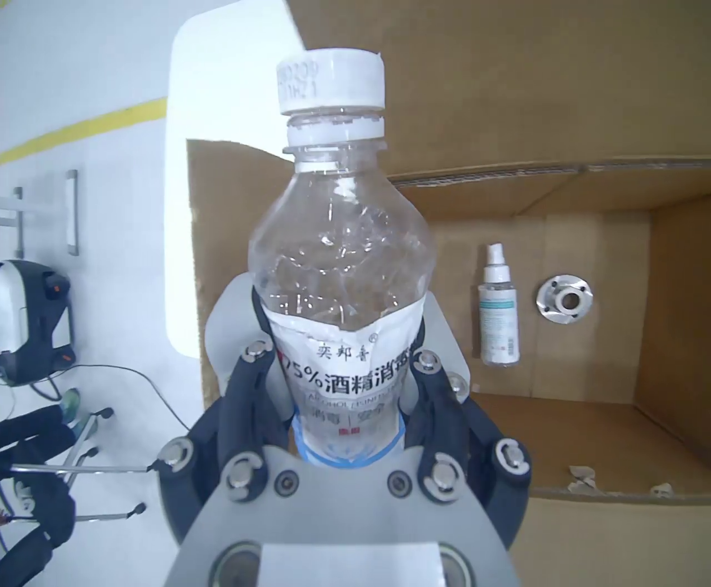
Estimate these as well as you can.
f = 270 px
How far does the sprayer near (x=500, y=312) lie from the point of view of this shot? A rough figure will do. Roughly 28 cm.
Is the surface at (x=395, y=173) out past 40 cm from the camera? No.
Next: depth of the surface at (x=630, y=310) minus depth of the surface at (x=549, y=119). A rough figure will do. 13 cm behind.
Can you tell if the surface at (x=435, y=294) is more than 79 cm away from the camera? No.
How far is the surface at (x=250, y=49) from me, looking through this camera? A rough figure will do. 38 cm or so.
